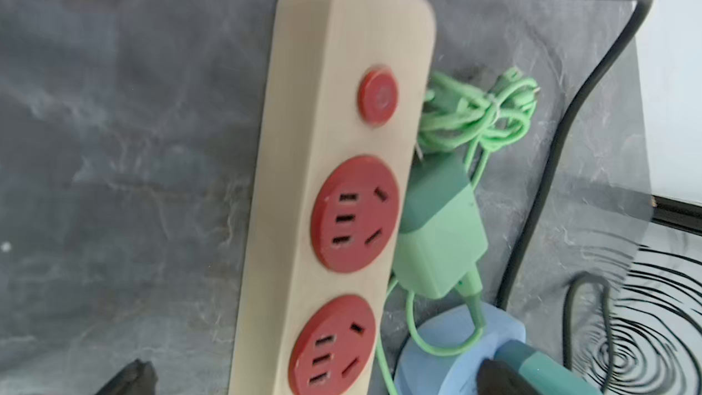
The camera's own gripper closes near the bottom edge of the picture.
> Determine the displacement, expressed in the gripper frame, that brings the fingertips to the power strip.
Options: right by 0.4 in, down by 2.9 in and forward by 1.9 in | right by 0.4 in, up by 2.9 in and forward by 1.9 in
right by 0.4 in, up by 2.9 in and forward by 1.9 in
